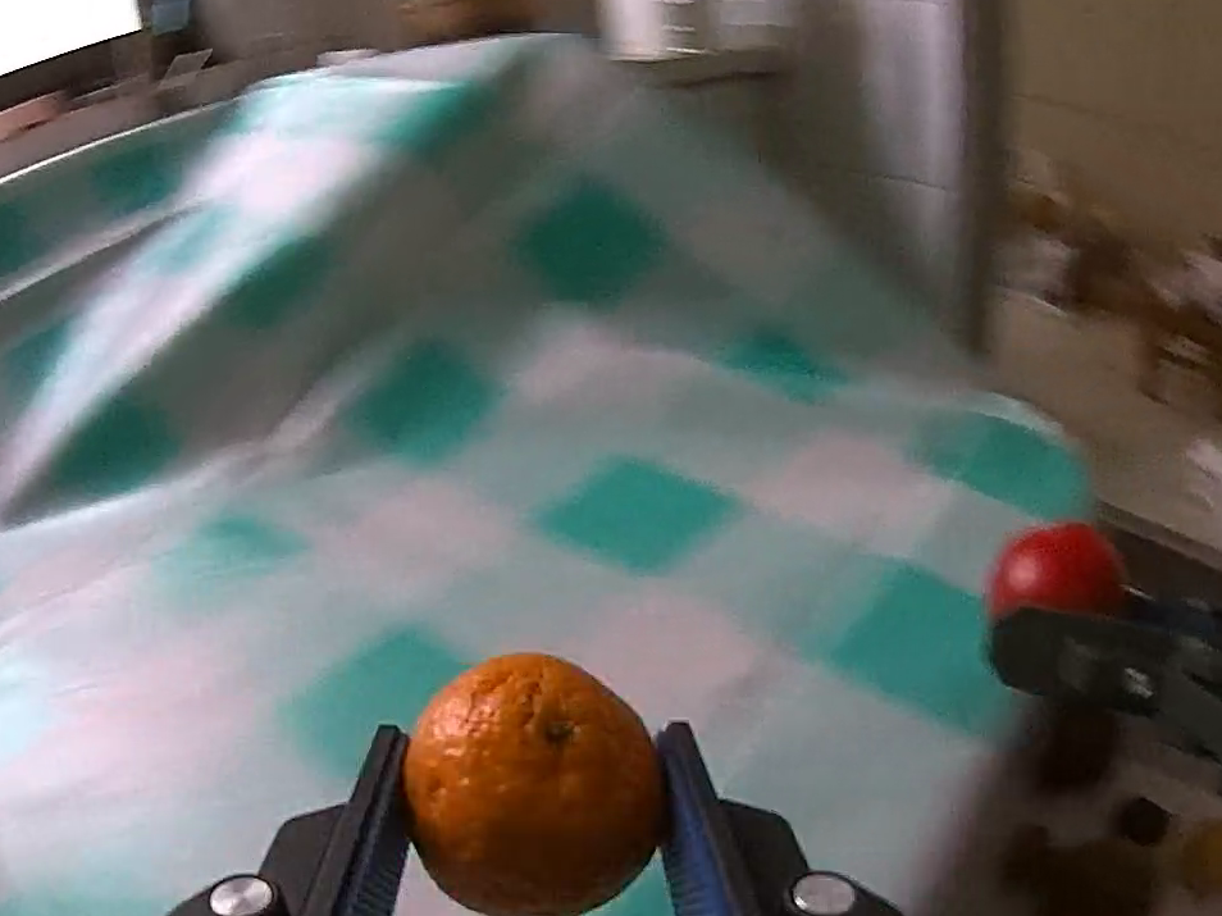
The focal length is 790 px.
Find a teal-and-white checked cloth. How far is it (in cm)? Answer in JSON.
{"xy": [39, 559], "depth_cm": 31.0}
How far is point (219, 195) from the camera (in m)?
0.42
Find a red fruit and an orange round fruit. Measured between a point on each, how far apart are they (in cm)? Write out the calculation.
Red fruit: pixel (1070, 570), depth ≈ 14.5 cm
Orange round fruit: pixel (529, 766), depth ≈ 9.8 cm
Offset across the image ≈ 12.0 cm
Depth offset = 14.5 - 9.8 = 4.7 cm
Distance = √(offset across the image² + depth offset²) = √(12.0² + 4.7²) = 12.9 cm
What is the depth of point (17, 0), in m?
0.77
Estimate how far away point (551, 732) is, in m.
0.10
